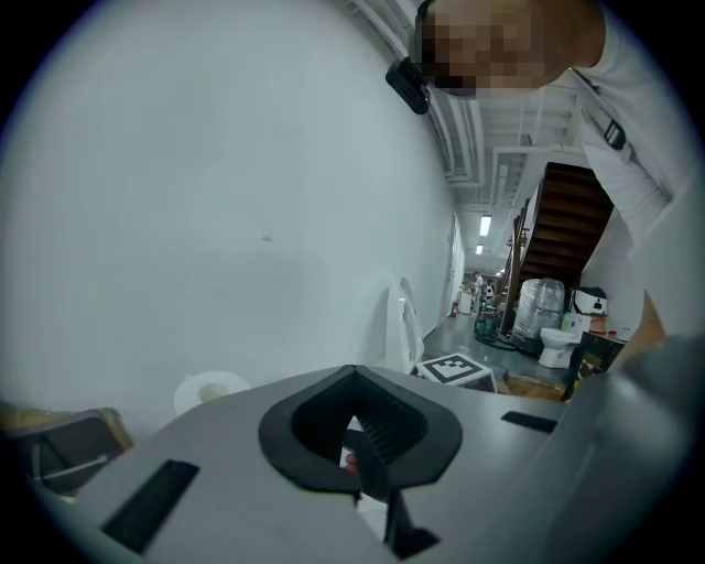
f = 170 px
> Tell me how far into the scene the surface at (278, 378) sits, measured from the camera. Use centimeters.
Roughly 42.9 centimeters.
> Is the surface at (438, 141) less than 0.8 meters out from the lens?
nope
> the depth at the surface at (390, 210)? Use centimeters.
That's 80.6 centimeters.
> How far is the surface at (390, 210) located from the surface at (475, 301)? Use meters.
That's roughly 4.815 meters.
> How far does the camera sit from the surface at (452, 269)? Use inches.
I'd estimate 102.8 inches.
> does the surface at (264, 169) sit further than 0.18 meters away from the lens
yep
